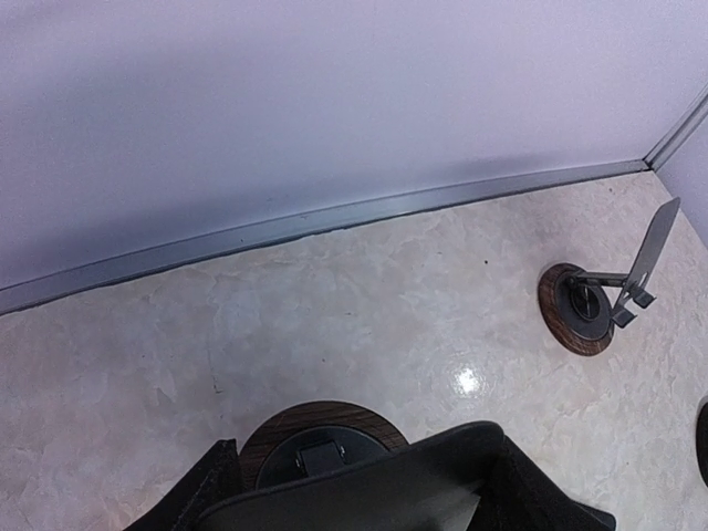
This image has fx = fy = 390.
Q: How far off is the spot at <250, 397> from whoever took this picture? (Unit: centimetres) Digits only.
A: 22.9
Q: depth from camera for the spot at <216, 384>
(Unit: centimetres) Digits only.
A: 22.8
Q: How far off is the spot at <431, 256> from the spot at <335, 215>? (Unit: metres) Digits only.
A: 0.086
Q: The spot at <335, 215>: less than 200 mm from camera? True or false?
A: False
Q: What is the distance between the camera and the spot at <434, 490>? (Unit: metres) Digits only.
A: 0.074
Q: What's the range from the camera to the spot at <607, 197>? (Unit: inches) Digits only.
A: 17.2
